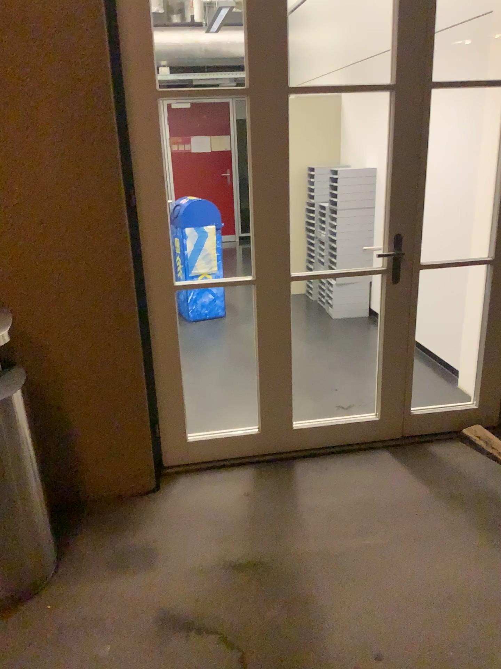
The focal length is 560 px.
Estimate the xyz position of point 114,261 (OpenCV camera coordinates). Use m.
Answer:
(-0.54, -0.27, 2.25)

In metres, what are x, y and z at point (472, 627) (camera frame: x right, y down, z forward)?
(0.71, 0.96, 1.78)

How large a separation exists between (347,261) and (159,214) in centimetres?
263

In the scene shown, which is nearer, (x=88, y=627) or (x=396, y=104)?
(x=88, y=627)

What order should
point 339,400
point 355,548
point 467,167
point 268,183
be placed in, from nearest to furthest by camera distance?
point 355,548
point 268,183
point 339,400
point 467,167

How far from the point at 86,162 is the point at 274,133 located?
2.52ft

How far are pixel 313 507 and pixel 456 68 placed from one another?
270 cm

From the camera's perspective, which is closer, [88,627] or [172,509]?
[88,627]

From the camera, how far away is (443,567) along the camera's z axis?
2031 mm

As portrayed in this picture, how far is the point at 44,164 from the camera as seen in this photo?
207cm

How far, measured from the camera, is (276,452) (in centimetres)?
278

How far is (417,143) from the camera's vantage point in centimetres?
244

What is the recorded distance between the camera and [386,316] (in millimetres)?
2676

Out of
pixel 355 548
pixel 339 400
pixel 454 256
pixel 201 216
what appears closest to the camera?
pixel 355 548

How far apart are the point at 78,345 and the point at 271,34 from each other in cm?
146

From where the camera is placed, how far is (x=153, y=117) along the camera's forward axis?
7.42ft

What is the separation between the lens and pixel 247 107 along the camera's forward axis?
2.29m

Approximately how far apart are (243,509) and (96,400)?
2.60ft

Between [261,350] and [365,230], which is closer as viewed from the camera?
[261,350]

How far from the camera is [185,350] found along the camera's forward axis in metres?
4.12

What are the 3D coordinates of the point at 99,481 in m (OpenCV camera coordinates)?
(-0.68, 0.70, 2.52)

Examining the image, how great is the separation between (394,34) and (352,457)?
6.31ft

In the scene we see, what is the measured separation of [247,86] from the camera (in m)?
2.27
